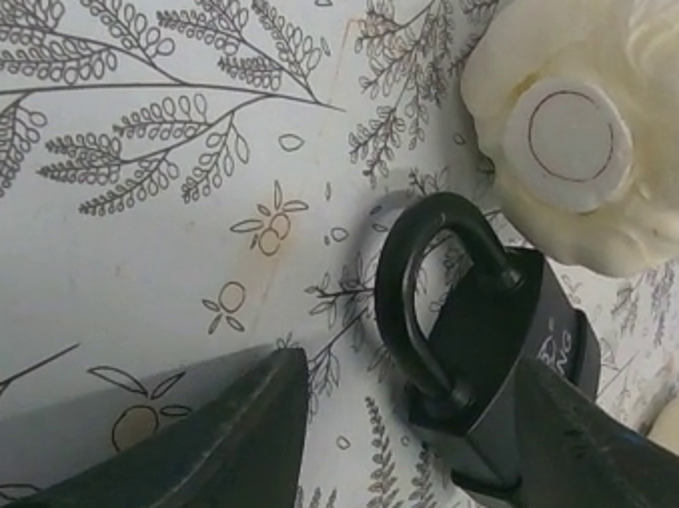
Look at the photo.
(1) Is the surface at (133, 383) nearer the camera than the surface at (13, 19), or is it the reverse?
Solution: The surface at (13, 19).
(2) Tell me which of the surface at (571, 297) and the surface at (393, 211) is more distant from the lens.
Solution: the surface at (571, 297)
(3) What is the distance between the camera and the surface at (111, 61)?
Solution: The depth is 5 inches.
(4) If I'm looking through this camera, how far away is the surface at (29, 491)?
Solution: Approximately 4 inches.
(5) Camera distance of the surface at (93, 13)?
Solution: Close to 4 inches.
